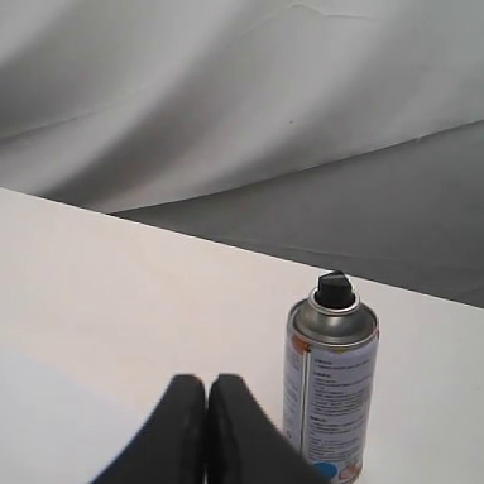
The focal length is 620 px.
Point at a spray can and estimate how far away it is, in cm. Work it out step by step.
Pixel: (329, 393)
Endpoints: (285, 376), (372, 381)
Span in the image = √((372 − 285)² + (381 − 376)²) = 87 px
Real span ≈ 5.9 cm
Depth = focal length × real span ÷ span in the image = 620 × 5.9 ÷ 87 = 42.0 cm
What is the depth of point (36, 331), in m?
0.66
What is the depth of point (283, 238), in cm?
114.0
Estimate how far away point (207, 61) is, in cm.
100.1
